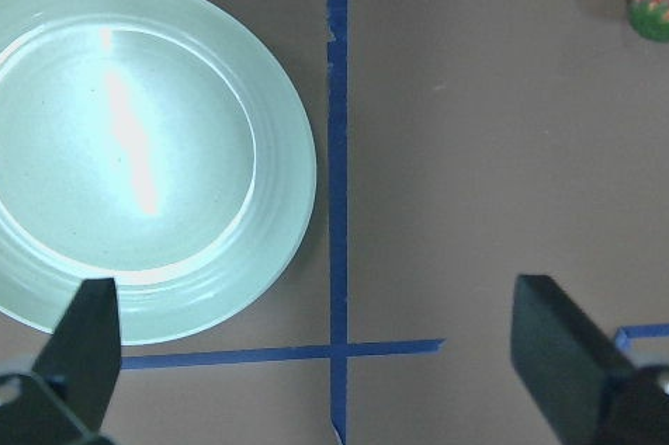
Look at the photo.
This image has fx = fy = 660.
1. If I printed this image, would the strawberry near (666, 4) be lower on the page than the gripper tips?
no
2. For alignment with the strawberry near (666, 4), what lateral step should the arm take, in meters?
right 0.159 m
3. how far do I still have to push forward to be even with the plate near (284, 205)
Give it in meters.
around 0.169 m
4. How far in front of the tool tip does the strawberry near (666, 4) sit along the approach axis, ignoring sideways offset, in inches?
around 5.7 in
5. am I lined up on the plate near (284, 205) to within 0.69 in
no
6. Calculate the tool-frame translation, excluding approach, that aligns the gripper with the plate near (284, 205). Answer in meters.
left 0.006 m, down 0.033 m
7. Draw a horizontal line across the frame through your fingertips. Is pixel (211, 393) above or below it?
below
